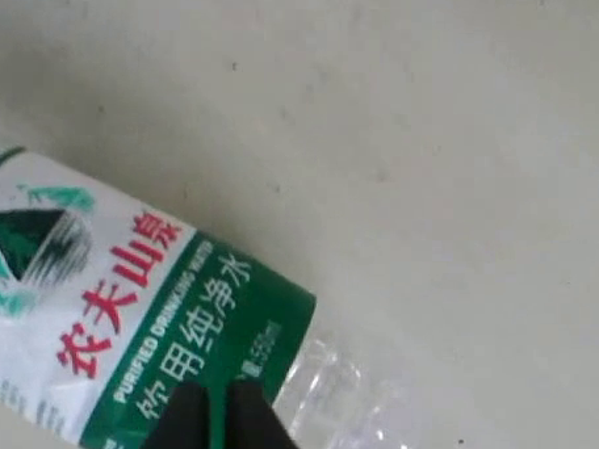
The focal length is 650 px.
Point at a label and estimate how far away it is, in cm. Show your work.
Pixel: (66, 298)
Endpoints: (47, 426), (160, 212)
Size in the image = √((160 − 47)² + (426 − 212)²) = 242 px
Actual size ≈ 6.7 cm
Distance = focal length × actual size / size in the image = 650 × 6.7 / 242 = 18.0 cm
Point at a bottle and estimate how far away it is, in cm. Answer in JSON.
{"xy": [346, 436], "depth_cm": 20.9}
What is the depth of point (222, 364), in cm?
16.4
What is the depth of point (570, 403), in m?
0.20
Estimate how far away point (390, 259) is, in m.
0.20
